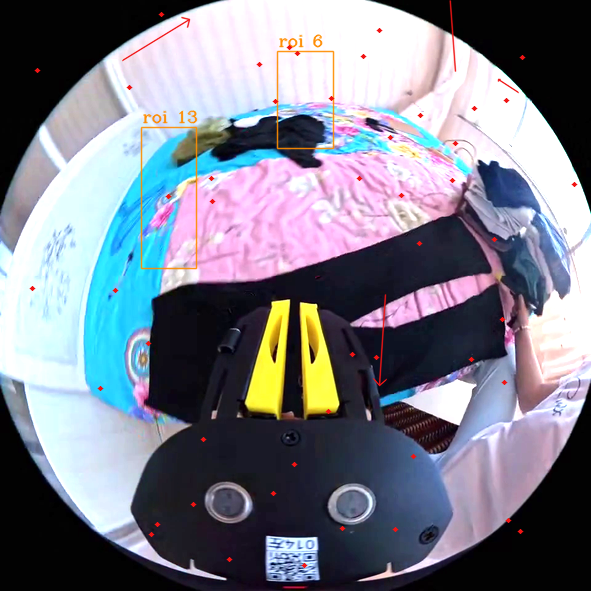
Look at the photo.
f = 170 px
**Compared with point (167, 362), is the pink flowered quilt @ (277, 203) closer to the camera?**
No

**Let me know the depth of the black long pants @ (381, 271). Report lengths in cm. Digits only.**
43.0

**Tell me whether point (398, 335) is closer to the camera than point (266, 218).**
Yes

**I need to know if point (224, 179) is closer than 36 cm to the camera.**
No

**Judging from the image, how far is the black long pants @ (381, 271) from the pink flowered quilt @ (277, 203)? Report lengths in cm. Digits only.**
38.1

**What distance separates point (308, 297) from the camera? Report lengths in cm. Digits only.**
40.8

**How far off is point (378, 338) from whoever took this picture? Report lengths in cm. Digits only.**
37.9

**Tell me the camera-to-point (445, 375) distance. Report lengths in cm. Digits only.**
35.7

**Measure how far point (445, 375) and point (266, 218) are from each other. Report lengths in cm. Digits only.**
70.5

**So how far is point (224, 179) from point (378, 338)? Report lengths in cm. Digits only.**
79.2

